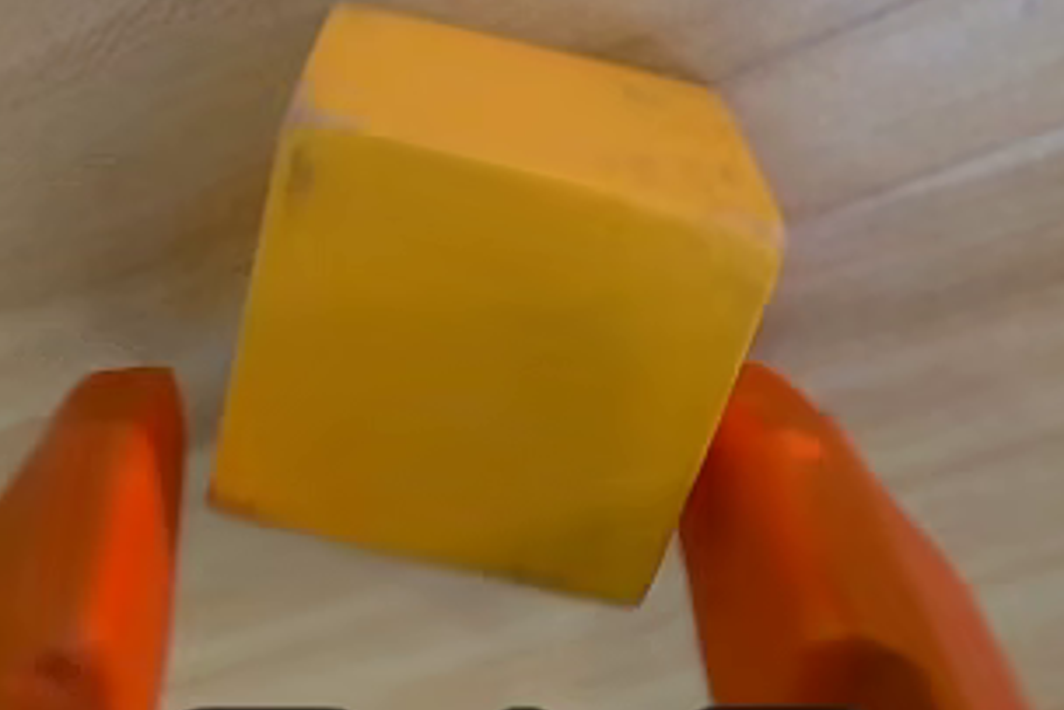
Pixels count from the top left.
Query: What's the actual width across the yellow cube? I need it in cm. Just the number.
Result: 4
